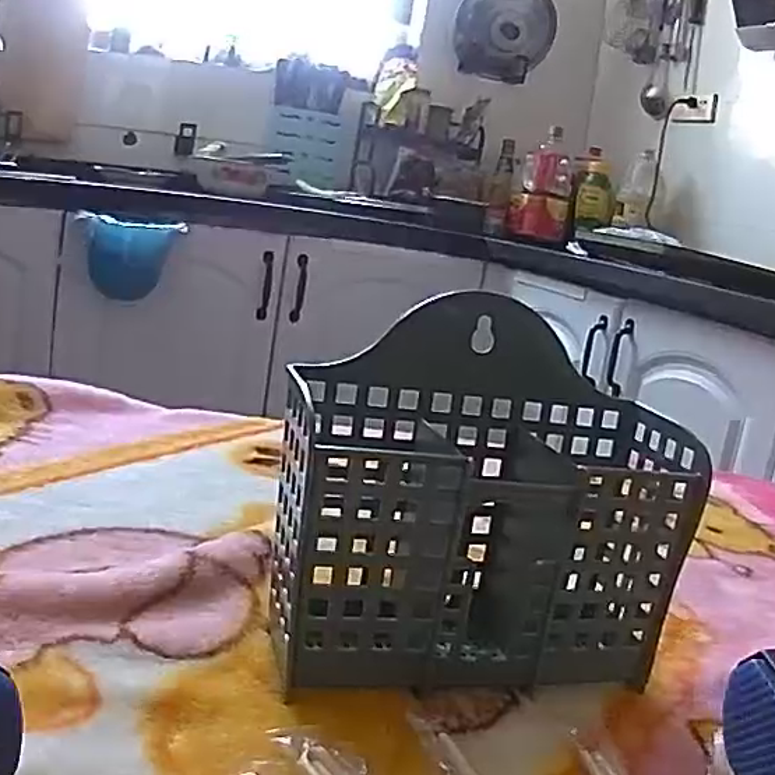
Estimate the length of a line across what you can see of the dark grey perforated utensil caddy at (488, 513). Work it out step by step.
Physical size ≈ 17.5 cm
Edges: (482, 292), (493, 685)
Apparent size = √((493 − 482)² + (685 − 292)²) = 393 px
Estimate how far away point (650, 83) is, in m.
2.01
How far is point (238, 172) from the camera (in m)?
1.80
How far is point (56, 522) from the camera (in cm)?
46.2
